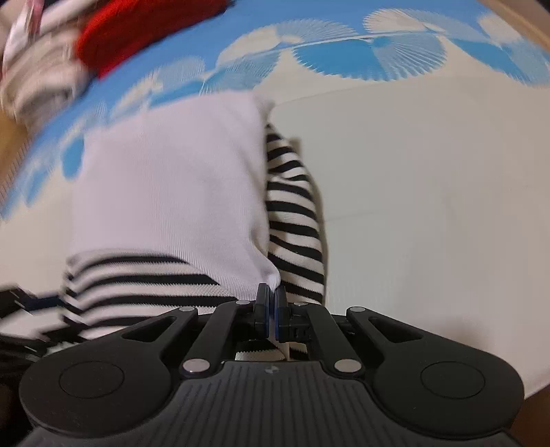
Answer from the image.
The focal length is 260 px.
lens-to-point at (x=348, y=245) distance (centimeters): 22.0
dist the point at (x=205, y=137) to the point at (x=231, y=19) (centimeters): 64.5
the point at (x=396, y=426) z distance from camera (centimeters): 3.5
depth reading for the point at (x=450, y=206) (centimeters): 20.4
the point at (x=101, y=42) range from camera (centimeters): 56.6
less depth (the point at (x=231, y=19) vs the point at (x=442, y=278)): point at (x=442, y=278)
